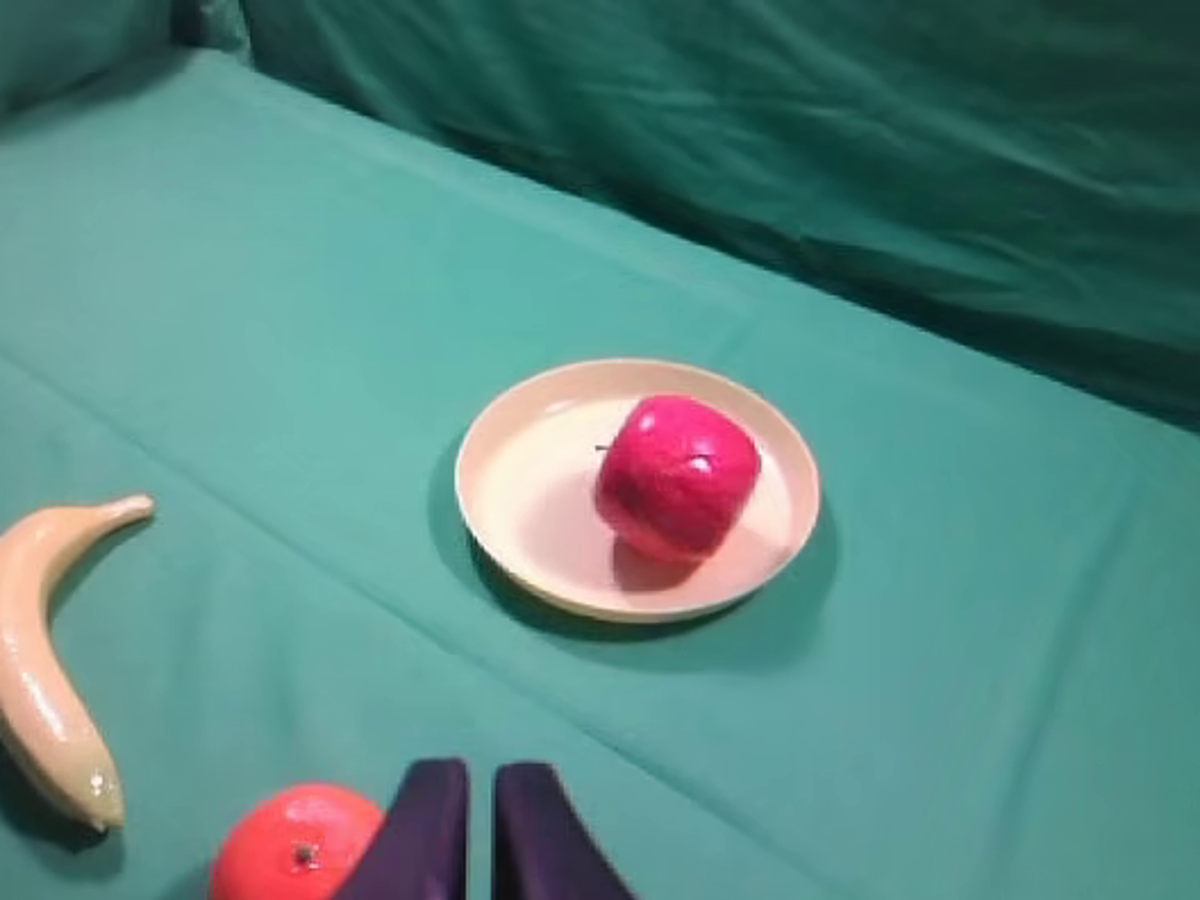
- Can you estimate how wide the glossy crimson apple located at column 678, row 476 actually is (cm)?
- Approximately 6.7 cm.
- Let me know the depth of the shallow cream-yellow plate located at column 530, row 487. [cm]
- About 59.4 cm from the camera.
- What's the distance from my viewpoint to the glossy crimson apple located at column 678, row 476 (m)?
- I'd say 0.502 m.
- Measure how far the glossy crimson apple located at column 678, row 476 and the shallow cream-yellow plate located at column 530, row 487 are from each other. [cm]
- About 11.0 cm apart.
